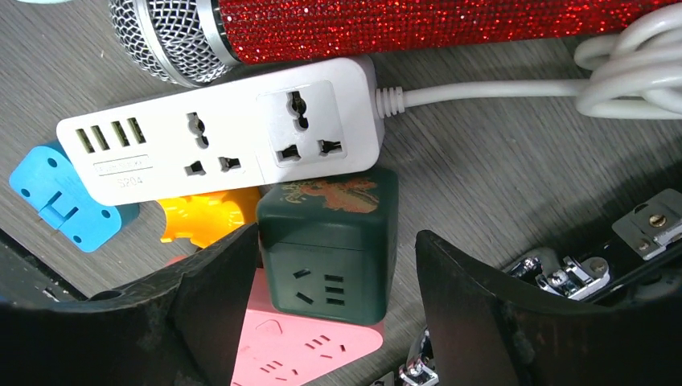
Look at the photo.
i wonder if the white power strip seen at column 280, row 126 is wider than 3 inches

no

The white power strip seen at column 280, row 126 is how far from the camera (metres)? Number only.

0.152

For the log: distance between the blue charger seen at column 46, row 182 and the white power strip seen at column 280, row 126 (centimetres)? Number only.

16.2

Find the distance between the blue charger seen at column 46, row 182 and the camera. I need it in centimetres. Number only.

20.6

